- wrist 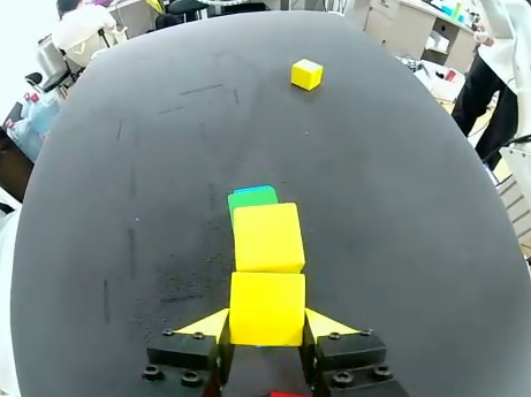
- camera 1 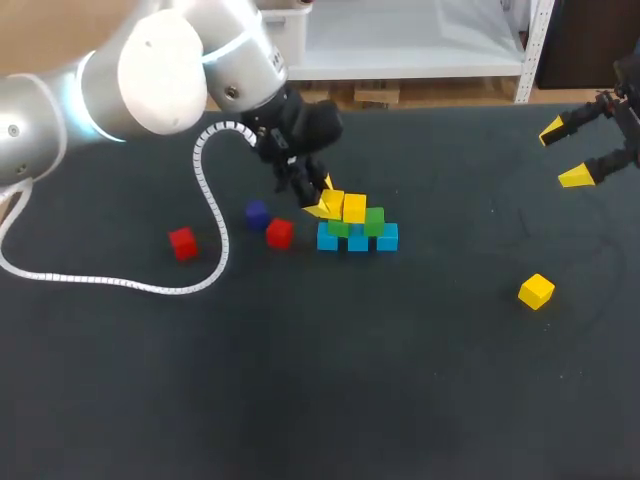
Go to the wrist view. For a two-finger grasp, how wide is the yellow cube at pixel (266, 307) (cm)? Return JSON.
{"estimate_cm": 3.2}
